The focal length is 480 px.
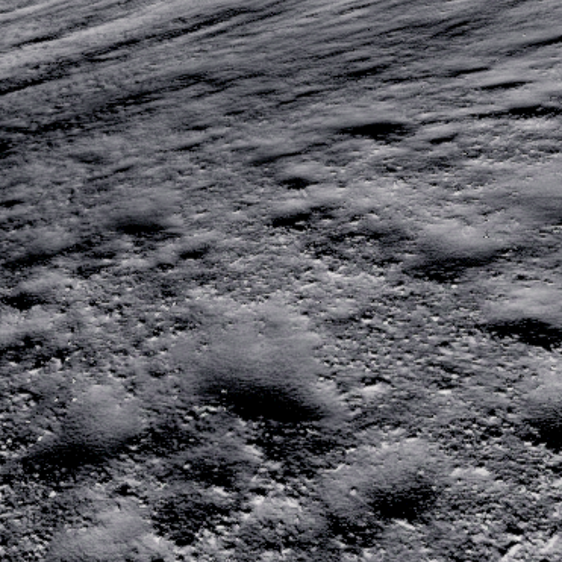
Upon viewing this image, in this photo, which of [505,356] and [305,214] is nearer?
[505,356]

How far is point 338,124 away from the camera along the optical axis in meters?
8.89

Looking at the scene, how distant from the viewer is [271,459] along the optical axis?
3650 mm

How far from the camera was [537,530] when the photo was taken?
2.97m

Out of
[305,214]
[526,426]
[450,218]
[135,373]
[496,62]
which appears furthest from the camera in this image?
[496,62]

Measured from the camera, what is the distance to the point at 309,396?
4.11 meters

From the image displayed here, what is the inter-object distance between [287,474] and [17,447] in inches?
99.2

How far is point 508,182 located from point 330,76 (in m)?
6.18

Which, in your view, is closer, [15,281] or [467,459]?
[467,459]

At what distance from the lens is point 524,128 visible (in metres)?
7.31

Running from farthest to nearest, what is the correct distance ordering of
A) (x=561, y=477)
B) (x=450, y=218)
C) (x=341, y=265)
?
(x=450, y=218), (x=341, y=265), (x=561, y=477)

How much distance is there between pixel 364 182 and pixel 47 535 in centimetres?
568

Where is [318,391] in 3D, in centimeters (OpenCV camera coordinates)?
(32, 97, 413)

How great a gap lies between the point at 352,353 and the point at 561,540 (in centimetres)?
205

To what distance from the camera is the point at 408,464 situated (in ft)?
11.3

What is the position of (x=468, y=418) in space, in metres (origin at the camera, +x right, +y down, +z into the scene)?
(1.41, 1.06, 3.69)

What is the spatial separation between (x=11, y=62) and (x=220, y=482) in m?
37.8

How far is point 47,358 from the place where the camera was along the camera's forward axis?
5.12 meters

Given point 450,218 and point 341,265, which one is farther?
point 450,218

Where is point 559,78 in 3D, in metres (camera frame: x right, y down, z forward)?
(4.40, -3.17, 8.34)

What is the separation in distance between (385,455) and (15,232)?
7260mm

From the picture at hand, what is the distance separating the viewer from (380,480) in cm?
338

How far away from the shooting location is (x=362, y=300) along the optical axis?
16.4 feet
